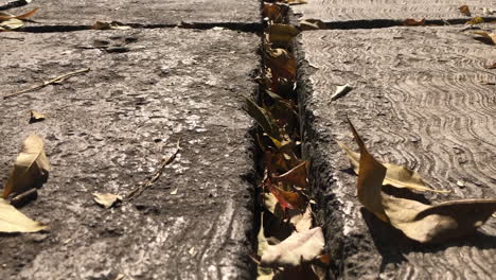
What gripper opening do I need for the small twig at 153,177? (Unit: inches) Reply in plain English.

Probably around 0.1 inches.

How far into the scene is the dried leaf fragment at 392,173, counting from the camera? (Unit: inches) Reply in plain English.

I'd estimate 16.4 inches.

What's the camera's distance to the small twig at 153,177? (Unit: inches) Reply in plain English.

Roughly 16.9 inches.

